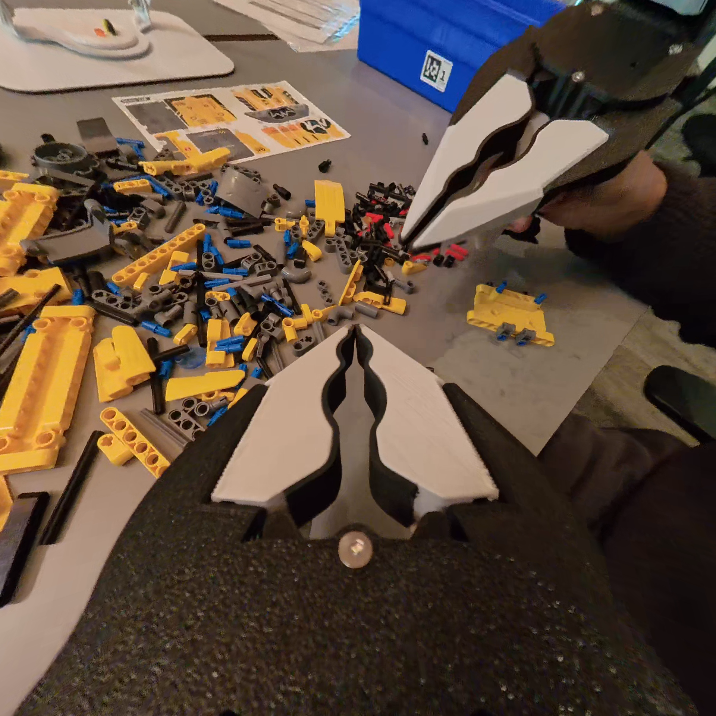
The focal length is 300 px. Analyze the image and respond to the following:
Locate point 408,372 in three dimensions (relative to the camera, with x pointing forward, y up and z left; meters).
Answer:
(0.101, -0.005, -0.017)

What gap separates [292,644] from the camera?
0.042 m

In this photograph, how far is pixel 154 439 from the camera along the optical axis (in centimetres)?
15.2

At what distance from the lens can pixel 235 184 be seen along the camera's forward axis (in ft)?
0.753

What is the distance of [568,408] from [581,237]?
159mm

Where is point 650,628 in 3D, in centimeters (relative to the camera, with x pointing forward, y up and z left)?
(18.0, -16.3, -17.5)

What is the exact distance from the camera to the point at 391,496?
2.85 inches

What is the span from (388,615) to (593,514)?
0.326 m

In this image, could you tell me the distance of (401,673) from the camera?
39 mm

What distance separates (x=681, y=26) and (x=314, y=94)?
0.350m

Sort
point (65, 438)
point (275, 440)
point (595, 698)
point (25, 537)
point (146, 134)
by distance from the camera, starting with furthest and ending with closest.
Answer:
1. point (146, 134)
2. point (65, 438)
3. point (25, 537)
4. point (275, 440)
5. point (595, 698)

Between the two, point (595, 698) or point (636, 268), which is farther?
point (636, 268)

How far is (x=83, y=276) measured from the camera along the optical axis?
0.595 ft

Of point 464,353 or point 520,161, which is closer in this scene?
point 520,161

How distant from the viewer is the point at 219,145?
282 mm

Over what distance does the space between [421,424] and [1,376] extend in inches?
8.03

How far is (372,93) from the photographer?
0.404m

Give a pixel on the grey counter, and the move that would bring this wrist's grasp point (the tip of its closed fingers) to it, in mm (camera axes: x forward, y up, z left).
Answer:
[484, 387], offset (55, -35, -88)
